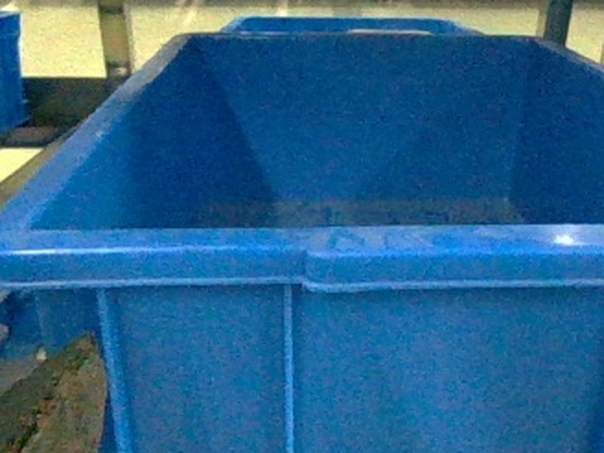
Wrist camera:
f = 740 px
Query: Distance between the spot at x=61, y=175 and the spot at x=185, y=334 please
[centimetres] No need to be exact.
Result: About 10 centimetres, straight-line.
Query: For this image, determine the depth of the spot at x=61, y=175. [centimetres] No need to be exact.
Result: Roughly 33 centimetres from the viewpoint.
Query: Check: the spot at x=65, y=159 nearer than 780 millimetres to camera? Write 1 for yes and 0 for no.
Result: 1
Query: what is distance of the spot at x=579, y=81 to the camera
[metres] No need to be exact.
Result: That's 0.57 metres.
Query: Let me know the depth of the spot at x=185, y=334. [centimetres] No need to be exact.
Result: The camera is 27 centimetres from the spot at x=185, y=334.
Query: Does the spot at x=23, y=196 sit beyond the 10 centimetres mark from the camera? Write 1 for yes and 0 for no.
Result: 1
